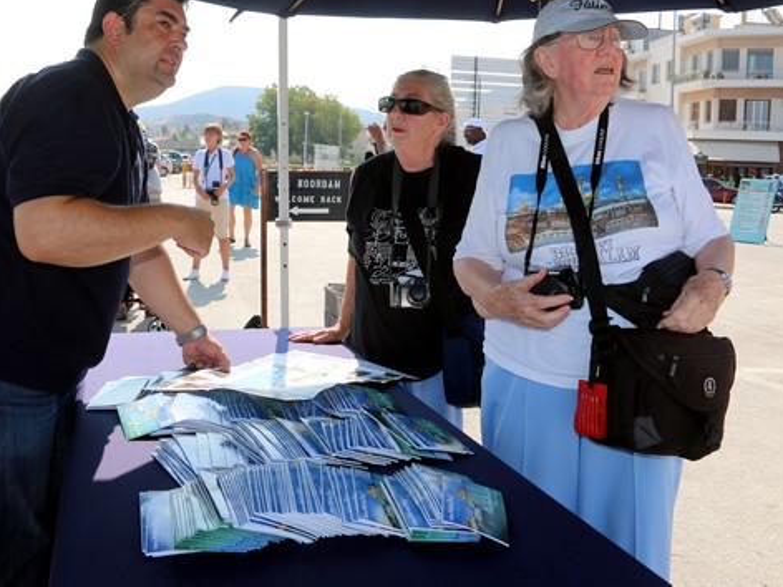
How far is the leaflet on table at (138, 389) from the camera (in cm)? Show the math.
Edges: (88, 409), (183, 369)
Physical span ≈ 29.6 cm
Apparent span = √((183 − 88)² + (409 − 369)²) = 103 px
Focal length ≈ 730 px
Depth = focal length × physical span ÷ apparent span = 730 × 29.6 ÷ 103 = 209.8 cm
